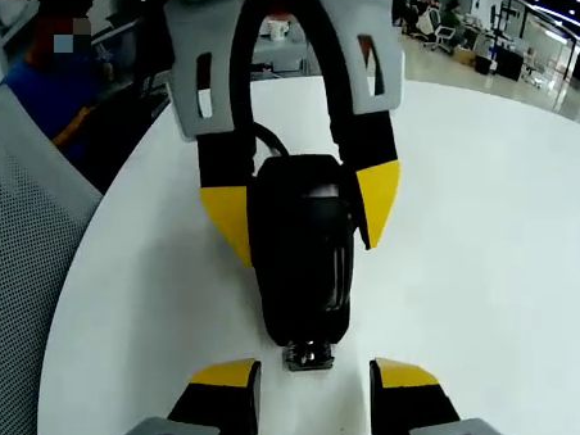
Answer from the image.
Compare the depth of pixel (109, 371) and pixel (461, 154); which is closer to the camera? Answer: pixel (109, 371)
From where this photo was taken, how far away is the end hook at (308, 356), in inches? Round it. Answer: 5 in
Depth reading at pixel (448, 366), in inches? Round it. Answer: 5 in
